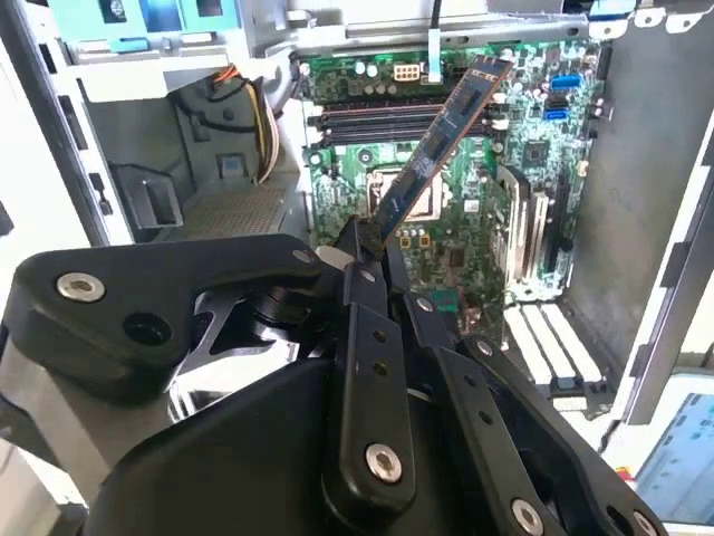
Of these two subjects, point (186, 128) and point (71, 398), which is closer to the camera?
point (71, 398)

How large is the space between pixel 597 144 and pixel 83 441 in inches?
16.11

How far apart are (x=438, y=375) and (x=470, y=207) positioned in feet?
1.103

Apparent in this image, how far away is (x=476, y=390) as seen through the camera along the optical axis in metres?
0.087

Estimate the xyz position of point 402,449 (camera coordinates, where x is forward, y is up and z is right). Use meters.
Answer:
(0.066, -0.028, 0.007)

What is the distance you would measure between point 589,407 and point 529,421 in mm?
290

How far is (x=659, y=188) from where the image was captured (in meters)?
0.291

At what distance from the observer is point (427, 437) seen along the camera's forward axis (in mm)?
80

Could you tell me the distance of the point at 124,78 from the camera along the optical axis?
0.214 metres

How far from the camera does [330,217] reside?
0.412 meters

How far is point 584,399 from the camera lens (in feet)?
1.127

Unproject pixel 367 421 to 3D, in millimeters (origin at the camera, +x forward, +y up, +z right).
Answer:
(68, -24, 2)

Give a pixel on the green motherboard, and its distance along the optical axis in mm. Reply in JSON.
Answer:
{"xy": [469, 201], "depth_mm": 403}

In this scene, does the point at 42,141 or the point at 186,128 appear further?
the point at 186,128

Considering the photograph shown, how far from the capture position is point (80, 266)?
2.82 inches

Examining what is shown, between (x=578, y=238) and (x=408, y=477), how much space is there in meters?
0.410

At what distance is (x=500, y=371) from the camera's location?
0.107 metres
